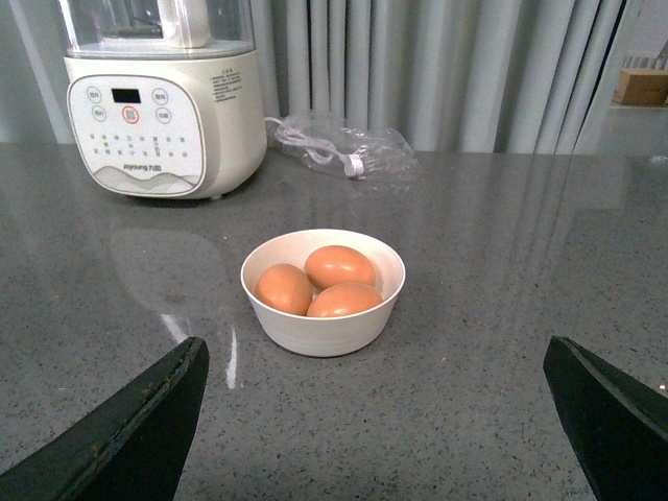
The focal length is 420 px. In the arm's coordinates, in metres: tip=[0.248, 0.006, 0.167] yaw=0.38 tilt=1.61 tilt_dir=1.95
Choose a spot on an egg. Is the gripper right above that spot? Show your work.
Egg: at (284, 289)
Going straight down, the gripper lands: below the picture
Error right in the picture ≈ -0.046 m
Error up in the picture ≈ 0.168 m
Picture right, in the arm's axes = (cos(yaw), sin(yaw)) = (cos(0.38), sin(0.38)) = (0.929, 0.371)
Picture up, in the arm's axes = (-sin(yaw), cos(yaw)) = (-0.371, 0.929)
Move = error right · picture right + error up · picture up = -0.046 · (0.929, 0.371) + 0.168 · (-0.371, 0.929) = (-0.105, 0.139) m
Goal = tip + move = (0.248, 0.006) + (-0.105, 0.139) = (0.143, 0.145) m
Length of the move = √((-0.105)² + 0.139²) = 0.174 m
Lined up (within 0.02 m)? 0.174 ≥ 0.02, so no
